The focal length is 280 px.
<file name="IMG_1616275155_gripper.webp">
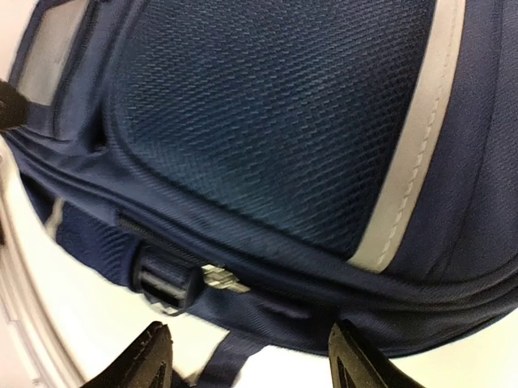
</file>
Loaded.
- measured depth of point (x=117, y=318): 0.208 m
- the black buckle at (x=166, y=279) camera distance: 0.126 m
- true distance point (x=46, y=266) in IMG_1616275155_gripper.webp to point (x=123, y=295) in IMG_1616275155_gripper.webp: 0.132 m
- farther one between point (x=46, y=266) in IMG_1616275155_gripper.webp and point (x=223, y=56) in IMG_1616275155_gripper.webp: point (x=46, y=266) in IMG_1616275155_gripper.webp
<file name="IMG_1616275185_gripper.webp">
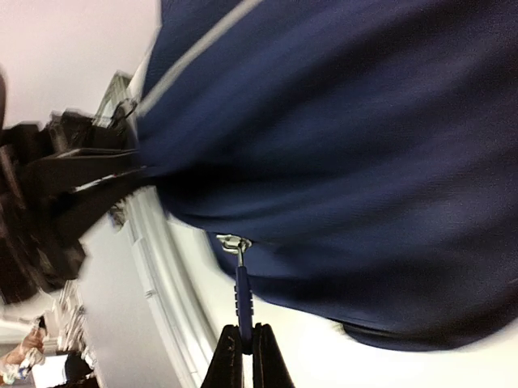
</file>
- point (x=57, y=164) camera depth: 0.122 m
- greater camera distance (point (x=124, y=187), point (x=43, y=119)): point (x=43, y=119)
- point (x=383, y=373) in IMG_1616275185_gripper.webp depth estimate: 0.161 m
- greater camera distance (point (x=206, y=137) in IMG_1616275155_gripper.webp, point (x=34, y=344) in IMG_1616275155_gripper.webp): point (x=34, y=344) in IMG_1616275155_gripper.webp
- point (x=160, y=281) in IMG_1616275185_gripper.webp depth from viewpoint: 0.342 m
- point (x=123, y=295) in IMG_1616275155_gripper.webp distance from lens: 0.209 m
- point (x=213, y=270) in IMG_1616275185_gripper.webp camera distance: 0.293 m
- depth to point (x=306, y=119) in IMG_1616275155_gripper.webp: 0.075 m
